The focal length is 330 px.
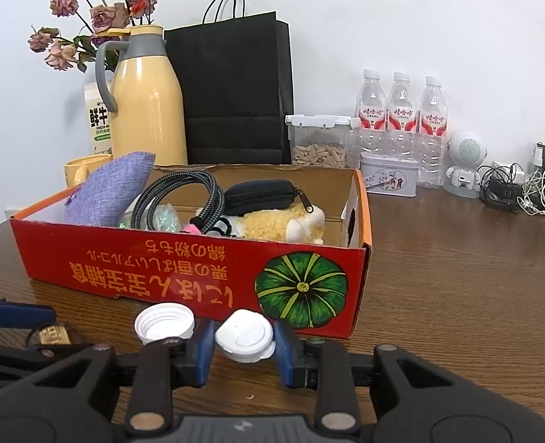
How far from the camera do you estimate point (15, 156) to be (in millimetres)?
951

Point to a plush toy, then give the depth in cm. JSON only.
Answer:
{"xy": [283, 222], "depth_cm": 26.1}

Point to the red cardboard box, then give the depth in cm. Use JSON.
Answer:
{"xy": [156, 275], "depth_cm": 22.4}

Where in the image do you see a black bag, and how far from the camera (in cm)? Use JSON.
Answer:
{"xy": [240, 91], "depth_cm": 58.1}

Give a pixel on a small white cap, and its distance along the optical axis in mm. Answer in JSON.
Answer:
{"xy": [244, 335], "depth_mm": 138}

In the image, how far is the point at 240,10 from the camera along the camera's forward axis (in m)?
0.62

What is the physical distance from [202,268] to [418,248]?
0.839 ft

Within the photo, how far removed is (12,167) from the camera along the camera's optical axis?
3.198 ft

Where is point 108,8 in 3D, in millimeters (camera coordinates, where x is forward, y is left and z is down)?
(472, 301, -422)

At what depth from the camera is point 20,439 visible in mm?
35

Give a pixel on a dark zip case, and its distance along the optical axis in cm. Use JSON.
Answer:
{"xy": [261, 196], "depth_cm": 28.7}

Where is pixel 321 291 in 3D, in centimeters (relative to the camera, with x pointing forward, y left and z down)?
(19.9, -3.1, 4.3)

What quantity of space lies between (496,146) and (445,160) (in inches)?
5.63

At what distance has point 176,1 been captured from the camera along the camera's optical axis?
63.6 cm

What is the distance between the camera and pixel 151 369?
7.2cm

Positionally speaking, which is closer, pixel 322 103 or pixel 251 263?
pixel 251 263

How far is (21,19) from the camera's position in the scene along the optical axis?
73.7 centimetres

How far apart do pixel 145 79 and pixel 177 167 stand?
19.0 centimetres

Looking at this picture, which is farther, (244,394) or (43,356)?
(244,394)

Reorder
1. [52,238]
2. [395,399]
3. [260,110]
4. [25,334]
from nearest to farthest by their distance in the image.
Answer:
[395,399] → [25,334] → [52,238] → [260,110]

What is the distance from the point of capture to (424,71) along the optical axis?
570 mm

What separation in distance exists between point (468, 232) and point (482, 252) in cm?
6.7
